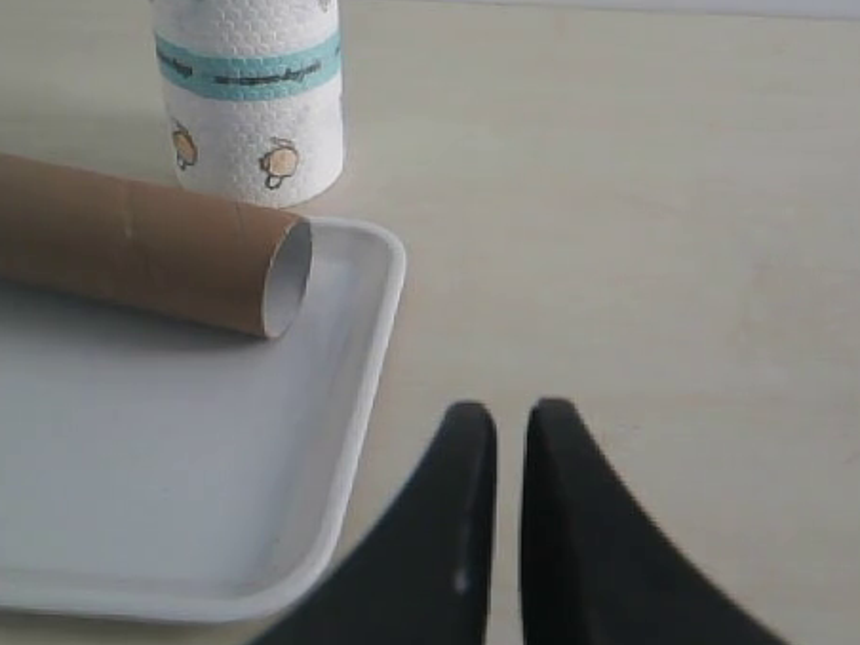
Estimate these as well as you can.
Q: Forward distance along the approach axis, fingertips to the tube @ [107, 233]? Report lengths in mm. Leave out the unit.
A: 233
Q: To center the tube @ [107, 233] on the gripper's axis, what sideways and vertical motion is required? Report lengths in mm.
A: left by 153, down by 58
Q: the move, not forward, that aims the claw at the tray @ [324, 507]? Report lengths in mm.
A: left by 62, down by 126
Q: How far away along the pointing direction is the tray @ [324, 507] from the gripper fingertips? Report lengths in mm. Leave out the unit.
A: 157
